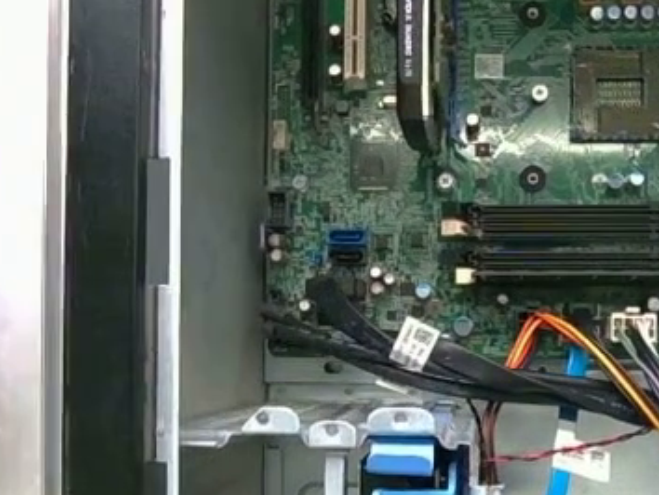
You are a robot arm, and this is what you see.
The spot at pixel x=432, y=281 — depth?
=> ~328mm.
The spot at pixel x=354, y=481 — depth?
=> ~194mm.
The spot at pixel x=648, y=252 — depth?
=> ~302mm.
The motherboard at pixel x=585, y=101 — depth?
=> ~326mm.
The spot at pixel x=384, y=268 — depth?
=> ~329mm.
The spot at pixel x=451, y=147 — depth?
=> ~336mm.
